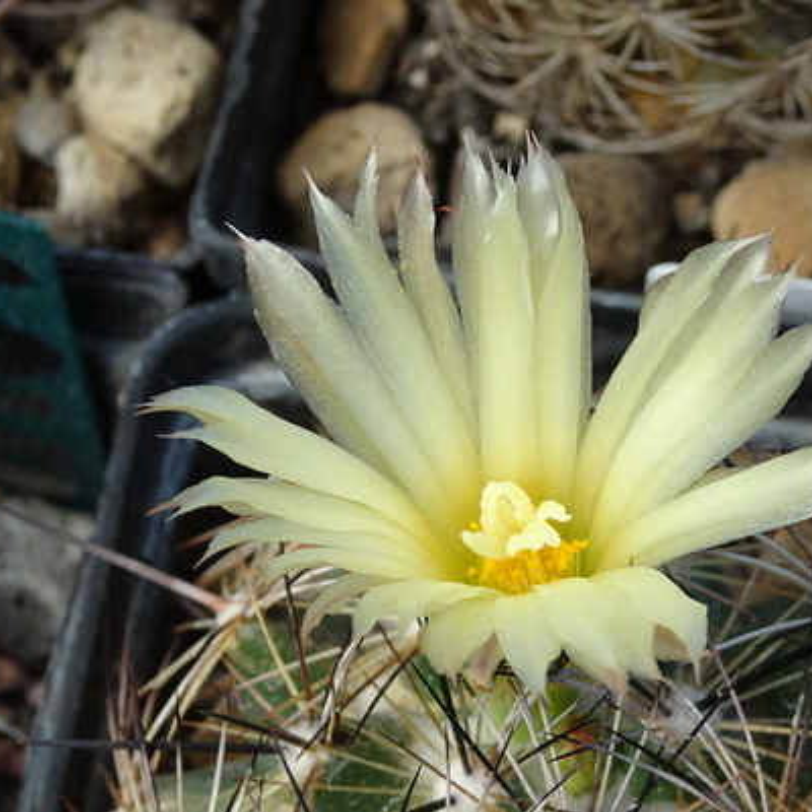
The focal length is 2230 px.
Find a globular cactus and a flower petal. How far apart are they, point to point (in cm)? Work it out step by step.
Globular cactus: pixel (573, 800), depth ≈ 14.7 cm
Flower petal: pixel (557, 319), depth ≈ 13.7 cm
Difference in the image plane ≈ 3.0 cm
Depth difference = 14.7 − 13.7 = 1.0 cm
Distance = √(difference in the image plane² + depth difference²) = √(3.0² + 1.0²) = 3.2 cm
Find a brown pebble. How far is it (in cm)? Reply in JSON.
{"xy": [792, 208], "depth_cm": 22.3}
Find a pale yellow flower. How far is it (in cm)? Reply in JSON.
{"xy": [516, 429], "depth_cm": 14.1}
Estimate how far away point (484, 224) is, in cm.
13.5
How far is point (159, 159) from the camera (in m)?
0.232
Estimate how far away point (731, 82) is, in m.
0.214
